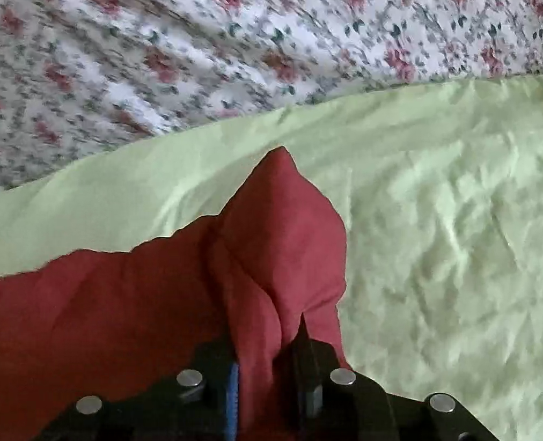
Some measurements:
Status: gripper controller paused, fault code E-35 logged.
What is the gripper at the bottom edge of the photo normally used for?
It is used for grasping and holding objects.
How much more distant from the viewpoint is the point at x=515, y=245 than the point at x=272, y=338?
It's 13.0 cm deeper.
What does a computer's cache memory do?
It stores frequently used data so the processor can reach it quickly.
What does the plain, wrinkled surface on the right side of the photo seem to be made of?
Woven fabric
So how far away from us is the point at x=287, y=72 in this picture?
About 36.7 cm.
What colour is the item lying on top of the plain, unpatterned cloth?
Red
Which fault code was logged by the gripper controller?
E-35
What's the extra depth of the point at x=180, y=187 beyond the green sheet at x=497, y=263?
Roughly 16.0 cm farther from the camera.
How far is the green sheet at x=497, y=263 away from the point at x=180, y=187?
About 33.5 cm.
